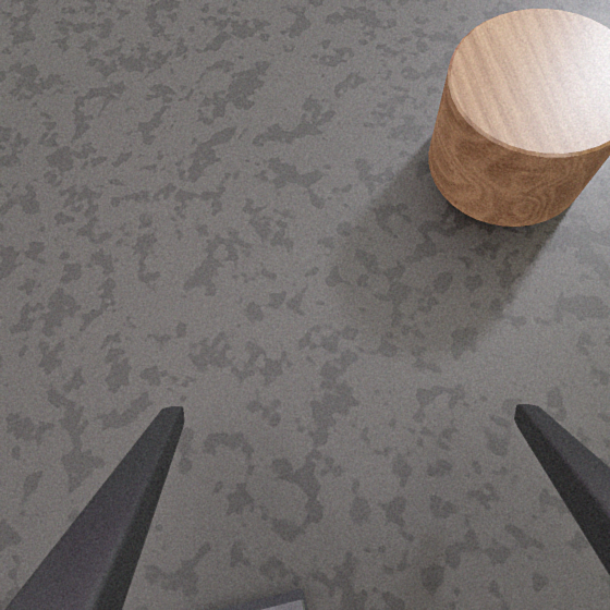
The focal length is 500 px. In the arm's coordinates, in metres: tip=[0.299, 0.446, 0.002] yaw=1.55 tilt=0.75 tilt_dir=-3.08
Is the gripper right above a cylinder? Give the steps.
Cylinder: pixel (523, 117)
Spot straight below the gripper: (349, 426)
Error right in the picture ≈ 0.043 m
Error up in the picture ≈ 0.066 m
Picture right, in the arm's axes = (cos(yaw), sin(yaw)) = (cos(1.55), sin(1.55)) = (0.021, 1.000)
Picture up, in the arm's axes = (-sin(yaw), cos(yaw)) = (-1.000, 0.021)
Move = error right · picture right + error up · picture up = 0.043 · (0.021, 1.000) + 0.066 · (-1.000, 0.021) = (-0.065, 0.044) m
Goal = tip + move = (0.299, 0.446) + (-0.065, 0.044) = (0.234, 0.490) m
Distance to move = √((-0.065)² + 0.044²) = 0.078 m
Lined up (within 0.02 m)? 0.078 ≥ 0.02, so no
